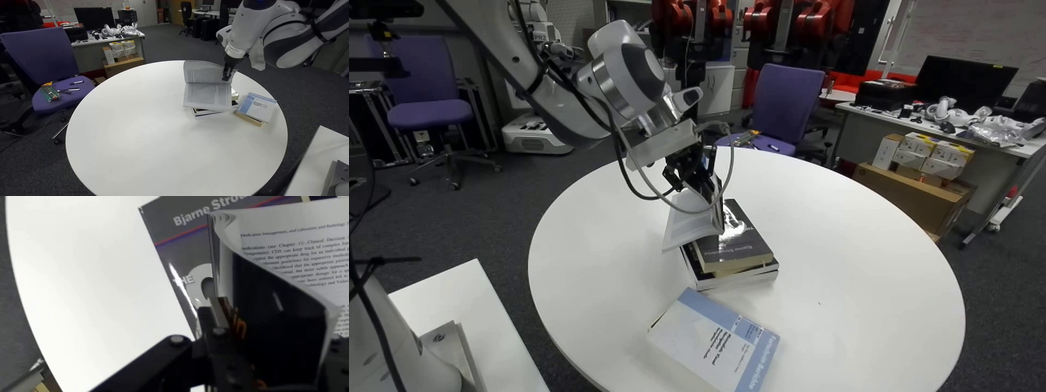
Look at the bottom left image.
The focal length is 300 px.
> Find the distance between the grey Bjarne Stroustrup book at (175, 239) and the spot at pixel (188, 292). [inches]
2.5 in
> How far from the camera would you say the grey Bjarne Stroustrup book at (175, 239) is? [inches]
12.0 in
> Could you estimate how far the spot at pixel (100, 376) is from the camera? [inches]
28.4 in
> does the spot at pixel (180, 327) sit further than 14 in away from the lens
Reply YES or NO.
YES
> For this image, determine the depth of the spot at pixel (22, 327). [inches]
117.0 in
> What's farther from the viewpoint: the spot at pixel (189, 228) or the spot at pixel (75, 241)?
the spot at pixel (75, 241)
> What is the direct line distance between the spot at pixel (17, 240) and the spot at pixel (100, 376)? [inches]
14.7 in
